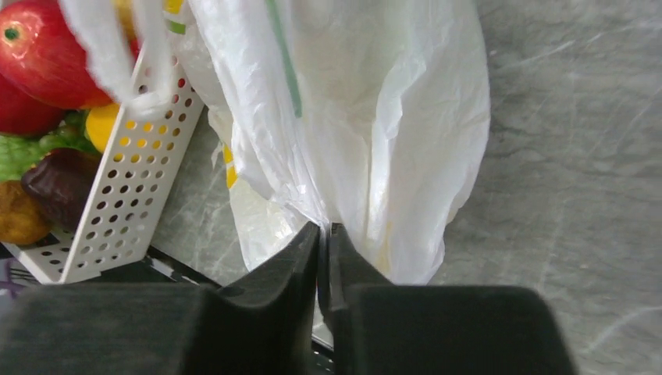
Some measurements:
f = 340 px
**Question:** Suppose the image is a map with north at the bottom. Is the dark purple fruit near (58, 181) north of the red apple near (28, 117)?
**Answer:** Yes

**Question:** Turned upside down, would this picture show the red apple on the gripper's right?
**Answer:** Yes

